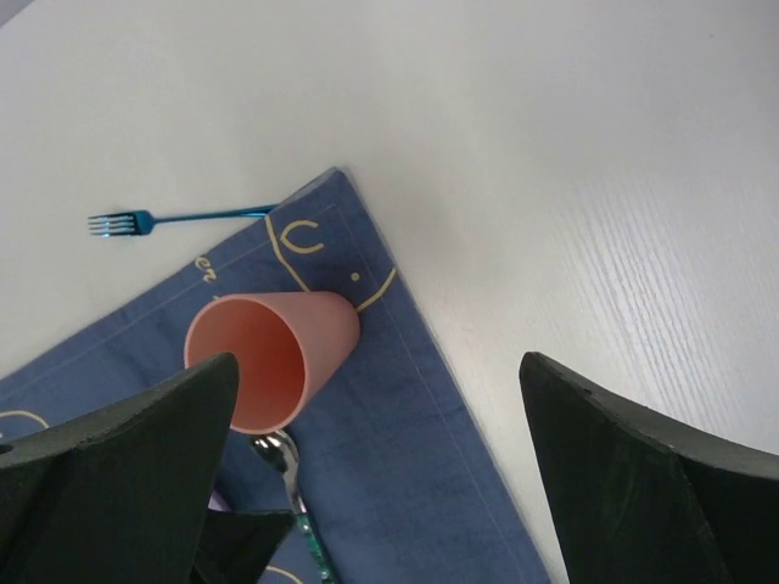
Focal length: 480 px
Would a sideways shift to the camera's right take the gripper toward or away from the cup located at 274,353? Format: JSON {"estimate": "away from"}
Drag the blue fork located at 183,219 horizontally toward the nearest side edge of the frame. Which of its sides is at the front, right or left? Format: JSON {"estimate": "left"}
Pulling a blind down over this picture from the top, which disappears first: the blue fork located at 183,219 or the cup located at 274,353? Format: JSON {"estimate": "the blue fork"}
